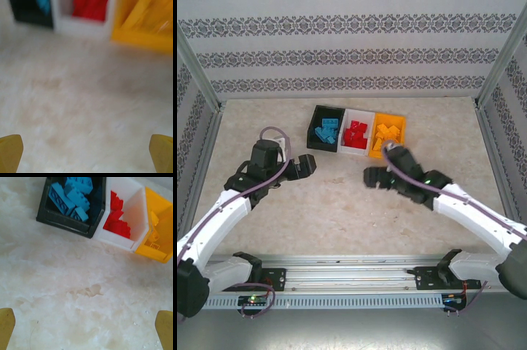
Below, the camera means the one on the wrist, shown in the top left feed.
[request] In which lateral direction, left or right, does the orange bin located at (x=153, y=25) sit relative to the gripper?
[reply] right
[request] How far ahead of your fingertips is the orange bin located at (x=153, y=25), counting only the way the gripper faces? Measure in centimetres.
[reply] 19.4 cm
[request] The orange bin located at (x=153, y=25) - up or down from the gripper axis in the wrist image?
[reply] up
